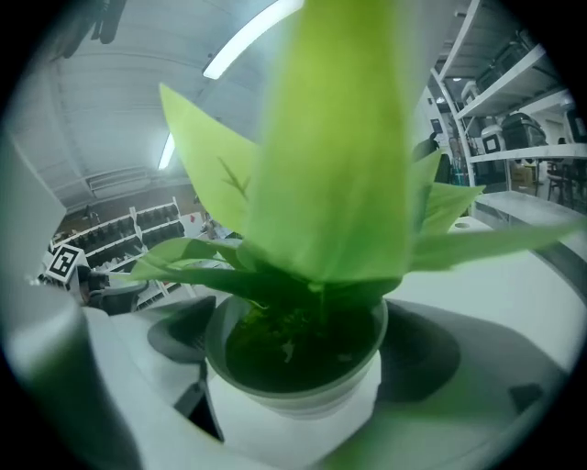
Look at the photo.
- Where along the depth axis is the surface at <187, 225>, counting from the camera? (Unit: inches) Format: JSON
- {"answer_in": 109.0}
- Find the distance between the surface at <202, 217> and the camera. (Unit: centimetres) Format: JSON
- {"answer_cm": 314.4}
